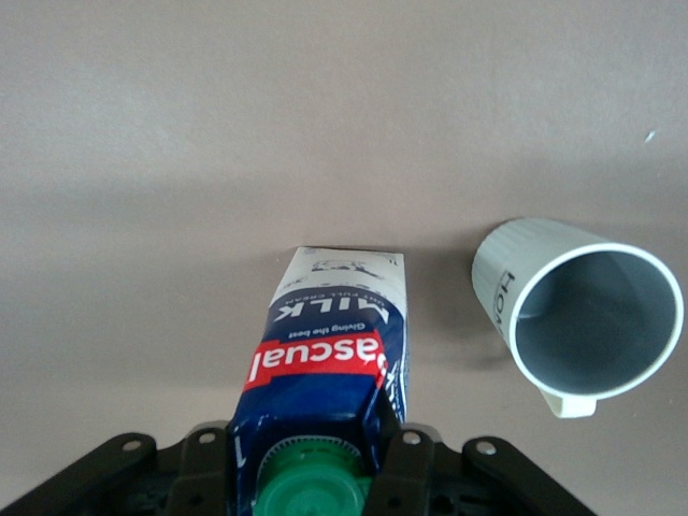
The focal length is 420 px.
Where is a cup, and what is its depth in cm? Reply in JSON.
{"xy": [584, 306], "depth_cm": 27.1}
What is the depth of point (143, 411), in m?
0.34
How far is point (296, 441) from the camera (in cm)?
11.7
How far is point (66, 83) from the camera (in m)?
0.28
